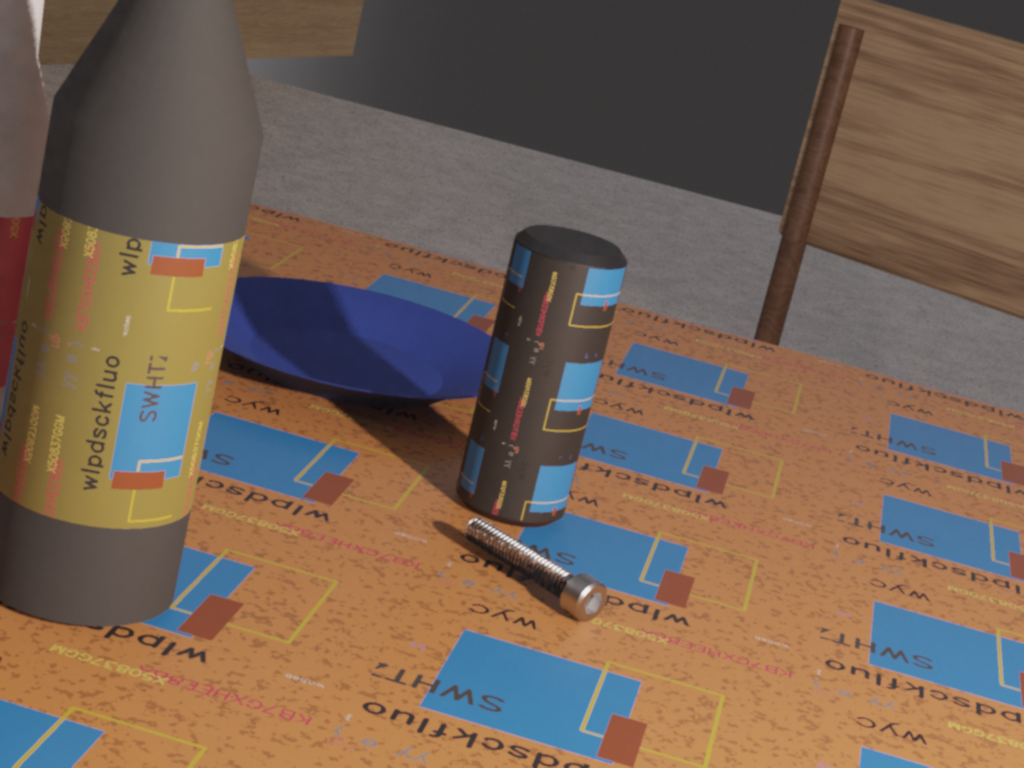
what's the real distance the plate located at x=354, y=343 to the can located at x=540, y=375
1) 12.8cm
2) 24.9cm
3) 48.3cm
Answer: 2)
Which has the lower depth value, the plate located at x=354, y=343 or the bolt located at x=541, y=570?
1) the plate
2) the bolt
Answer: 2)
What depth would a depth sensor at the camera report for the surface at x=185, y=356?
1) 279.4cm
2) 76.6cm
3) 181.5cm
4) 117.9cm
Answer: 2)
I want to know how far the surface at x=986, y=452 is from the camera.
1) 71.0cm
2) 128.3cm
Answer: 2)
